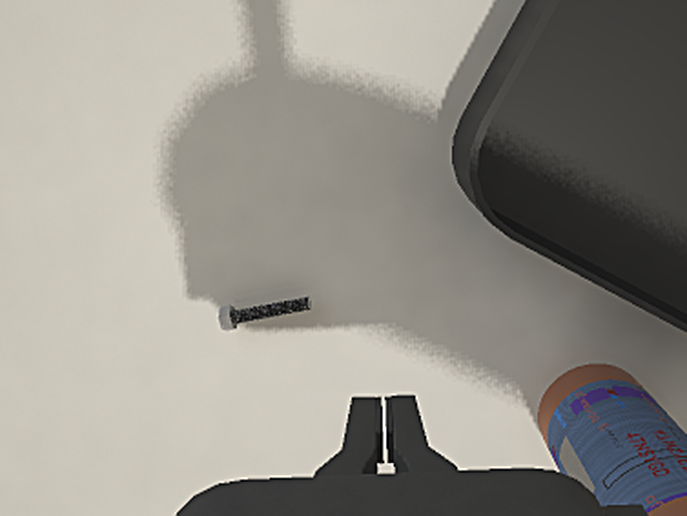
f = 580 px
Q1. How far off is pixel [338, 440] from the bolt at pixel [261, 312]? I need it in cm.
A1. roughly 7.2 centimeters

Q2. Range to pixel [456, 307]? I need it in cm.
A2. roughly 24.7 centimeters

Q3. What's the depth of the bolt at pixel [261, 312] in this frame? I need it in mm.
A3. roughly 245 millimeters

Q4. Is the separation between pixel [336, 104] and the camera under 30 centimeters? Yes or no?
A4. yes

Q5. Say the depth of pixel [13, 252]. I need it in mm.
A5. roughly 249 millimeters

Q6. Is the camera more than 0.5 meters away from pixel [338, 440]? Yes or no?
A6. no

